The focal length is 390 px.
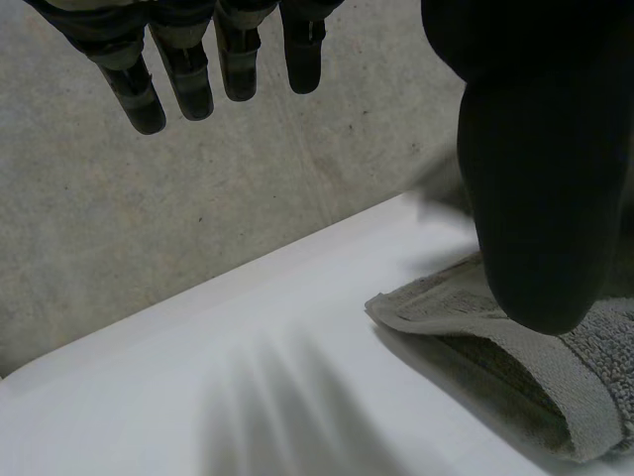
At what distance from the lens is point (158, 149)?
60.8 cm

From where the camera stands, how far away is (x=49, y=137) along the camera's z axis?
55.9 centimetres

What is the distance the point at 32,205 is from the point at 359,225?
49.6cm

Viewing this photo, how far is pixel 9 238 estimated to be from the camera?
560mm

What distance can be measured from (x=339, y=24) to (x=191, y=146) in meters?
0.333

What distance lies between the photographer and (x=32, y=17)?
53.5 cm

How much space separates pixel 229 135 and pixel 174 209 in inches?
5.93

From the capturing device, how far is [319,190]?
2.305ft

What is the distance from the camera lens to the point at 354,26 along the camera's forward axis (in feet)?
2.236

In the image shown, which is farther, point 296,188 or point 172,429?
point 296,188

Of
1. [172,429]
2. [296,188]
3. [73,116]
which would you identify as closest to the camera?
[172,429]

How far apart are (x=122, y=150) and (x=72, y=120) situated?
0.076m

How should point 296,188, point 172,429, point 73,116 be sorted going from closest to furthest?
point 172,429 → point 73,116 → point 296,188

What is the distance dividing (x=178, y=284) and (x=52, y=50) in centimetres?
38.5

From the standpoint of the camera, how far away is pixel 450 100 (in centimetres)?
76.4

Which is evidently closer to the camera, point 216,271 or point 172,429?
point 172,429

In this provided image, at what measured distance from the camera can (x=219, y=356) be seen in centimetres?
40.2

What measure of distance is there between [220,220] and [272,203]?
0.094 m

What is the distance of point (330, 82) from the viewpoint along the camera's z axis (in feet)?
2.237

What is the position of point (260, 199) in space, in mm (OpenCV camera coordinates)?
(-100, -71, 670)

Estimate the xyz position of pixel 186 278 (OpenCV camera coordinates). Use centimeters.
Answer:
(-21.9, 6.1, 64.8)

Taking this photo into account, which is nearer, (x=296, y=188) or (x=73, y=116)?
(x=73, y=116)

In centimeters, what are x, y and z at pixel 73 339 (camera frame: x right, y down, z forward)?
(-38.1, 15.4, 60.2)
